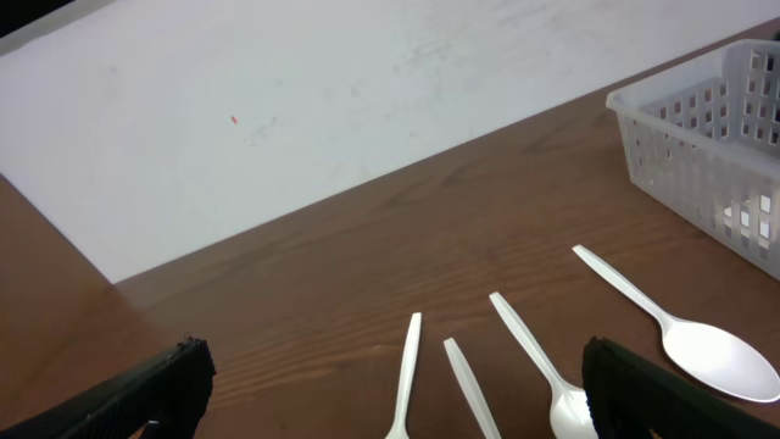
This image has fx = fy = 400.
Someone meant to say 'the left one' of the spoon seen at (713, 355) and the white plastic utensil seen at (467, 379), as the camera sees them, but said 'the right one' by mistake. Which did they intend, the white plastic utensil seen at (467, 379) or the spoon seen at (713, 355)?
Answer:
the white plastic utensil
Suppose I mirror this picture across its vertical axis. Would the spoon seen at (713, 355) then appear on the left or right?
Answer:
left
